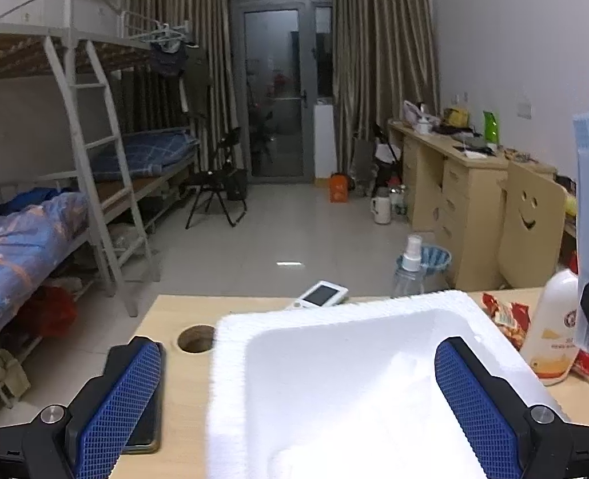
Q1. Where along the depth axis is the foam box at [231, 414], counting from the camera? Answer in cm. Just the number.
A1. 15

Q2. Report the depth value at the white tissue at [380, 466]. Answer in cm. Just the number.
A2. 22

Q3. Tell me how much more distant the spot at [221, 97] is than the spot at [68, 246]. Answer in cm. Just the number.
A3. 199

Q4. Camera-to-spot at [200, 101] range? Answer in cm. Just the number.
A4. 318

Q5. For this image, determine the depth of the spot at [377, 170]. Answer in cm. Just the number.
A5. 301

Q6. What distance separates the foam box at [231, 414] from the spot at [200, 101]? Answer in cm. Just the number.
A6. 346

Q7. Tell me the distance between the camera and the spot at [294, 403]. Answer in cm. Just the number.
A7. 23

